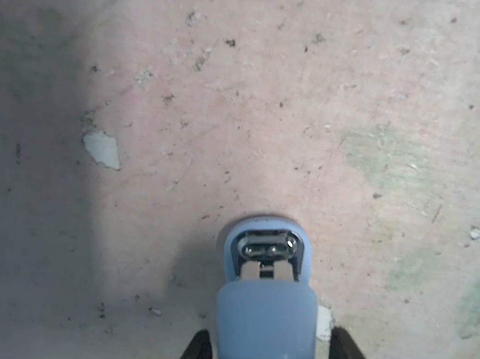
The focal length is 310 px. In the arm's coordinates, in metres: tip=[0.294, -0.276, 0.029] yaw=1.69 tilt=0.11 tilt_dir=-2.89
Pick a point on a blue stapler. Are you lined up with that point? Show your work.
Blue stapler: at (267, 341)
Where the gripper would land: (266, 343)
Gap right in the image ~ 0.000 m
Gap up in the image ~ 0.013 m
Image right, in the arm's axes = (cos(yaw), sin(yaw)) = (cos(1.69), sin(1.69)) = (-0.119, 0.993)
Image up, in the arm's axes = (-sin(yaw), cos(yaw)) = (-0.993, -0.119)
Move = gap right * image right + gap up * image up = 0.000 * (-0.119, 0.993) + 0.013 * (-0.993, -0.119) = (-0.013, -0.002) m
Goal = tip + move = (0.294, -0.276) + (-0.013, -0.002) = (0.281, -0.278) m
Distance to move = sqrt((-0.013)**2 + (-0.002)**2) = 0.013 m
Lined up (within 0.02 m)? 0.013 < 0.02, so yes
